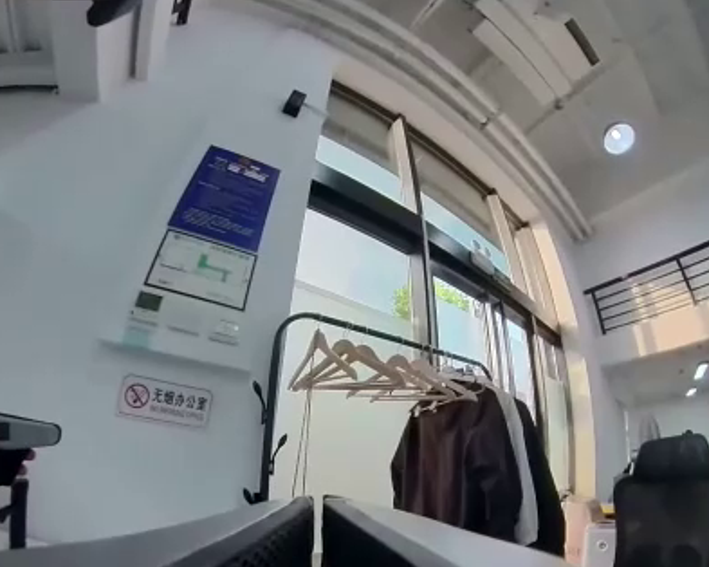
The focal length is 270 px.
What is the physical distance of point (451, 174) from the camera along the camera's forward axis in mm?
3600

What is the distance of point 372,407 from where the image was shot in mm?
1128

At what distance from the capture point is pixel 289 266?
940mm

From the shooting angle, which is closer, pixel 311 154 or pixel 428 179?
pixel 311 154

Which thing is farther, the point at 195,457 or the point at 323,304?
the point at 323,304

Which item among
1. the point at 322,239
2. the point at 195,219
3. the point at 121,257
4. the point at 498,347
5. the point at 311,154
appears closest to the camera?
the point at 121,257

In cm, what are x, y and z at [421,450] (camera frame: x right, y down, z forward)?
(29.3, 66.6, 96.9)

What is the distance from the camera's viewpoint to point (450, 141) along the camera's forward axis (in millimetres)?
3408

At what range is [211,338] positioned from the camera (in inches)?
26.69

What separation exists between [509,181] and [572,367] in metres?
2.626

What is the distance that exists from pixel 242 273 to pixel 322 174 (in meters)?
1.114

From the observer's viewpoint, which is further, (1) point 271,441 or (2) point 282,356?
(2) point 282,356

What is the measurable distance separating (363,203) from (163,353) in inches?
58.42

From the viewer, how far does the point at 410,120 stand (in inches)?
126.74

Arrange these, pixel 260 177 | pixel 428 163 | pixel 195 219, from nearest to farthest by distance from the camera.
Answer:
pixel 195 219 → pixel 260 177 → pixel 428 163

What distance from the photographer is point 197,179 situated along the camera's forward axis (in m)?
0.904

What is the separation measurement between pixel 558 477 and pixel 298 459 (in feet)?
10.006

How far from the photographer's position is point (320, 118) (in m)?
1.553

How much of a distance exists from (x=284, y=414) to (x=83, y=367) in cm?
68.2

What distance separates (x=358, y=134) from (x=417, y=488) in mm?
2970

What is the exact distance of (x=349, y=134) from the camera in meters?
2.640

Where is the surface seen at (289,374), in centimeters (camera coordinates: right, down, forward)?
(-23.5, 32.5, 92.6)

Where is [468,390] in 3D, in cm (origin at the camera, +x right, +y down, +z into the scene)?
(38.2, 33.4, 82.1)
